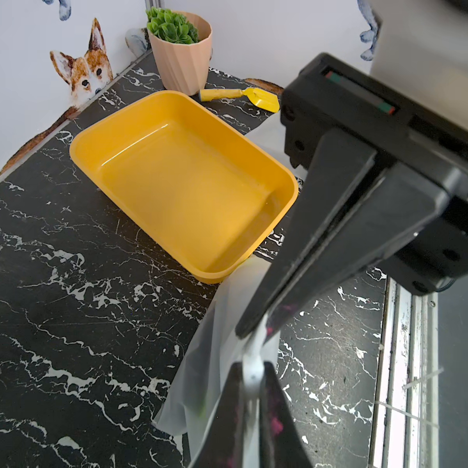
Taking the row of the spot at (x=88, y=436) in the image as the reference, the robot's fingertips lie above it.
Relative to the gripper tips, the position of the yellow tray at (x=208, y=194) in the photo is higher.
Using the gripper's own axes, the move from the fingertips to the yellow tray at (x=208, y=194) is 85 mm left, 84 mm down and 411 mm forward.
